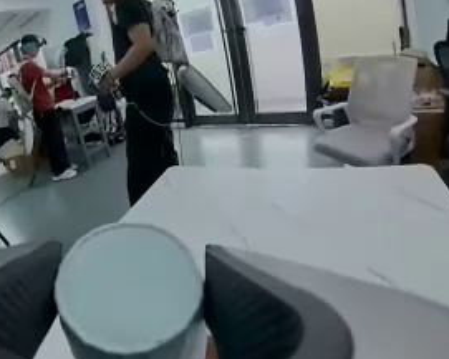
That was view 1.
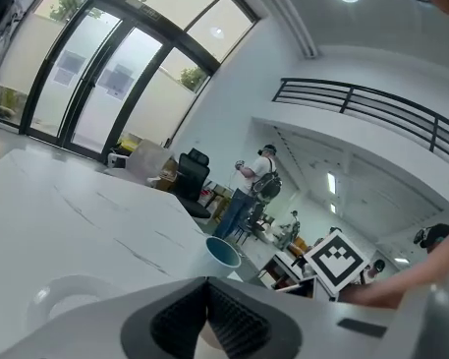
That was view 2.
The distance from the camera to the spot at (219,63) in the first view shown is 2.9m.
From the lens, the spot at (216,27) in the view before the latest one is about 2.6m away.
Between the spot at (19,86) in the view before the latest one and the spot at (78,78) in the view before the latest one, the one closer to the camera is the spot at (19,86) in the view before the latest one.
